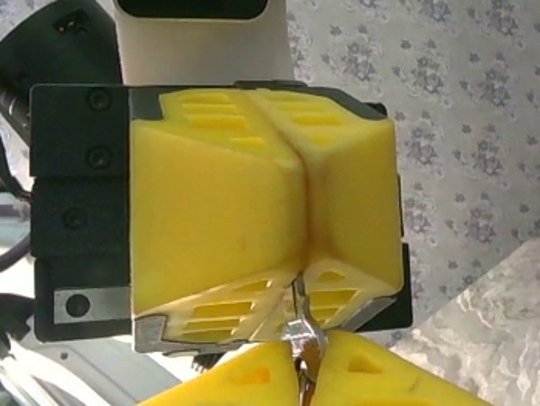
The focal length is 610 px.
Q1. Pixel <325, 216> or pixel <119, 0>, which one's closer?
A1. pixel <325, 216>

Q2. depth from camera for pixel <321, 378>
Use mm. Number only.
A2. 79

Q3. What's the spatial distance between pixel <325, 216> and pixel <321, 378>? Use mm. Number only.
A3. 21

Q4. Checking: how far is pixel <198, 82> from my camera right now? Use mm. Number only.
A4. 146

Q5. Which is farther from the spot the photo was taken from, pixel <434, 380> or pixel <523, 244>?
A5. pixel <523, 244>

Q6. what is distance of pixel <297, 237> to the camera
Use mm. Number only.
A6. 72

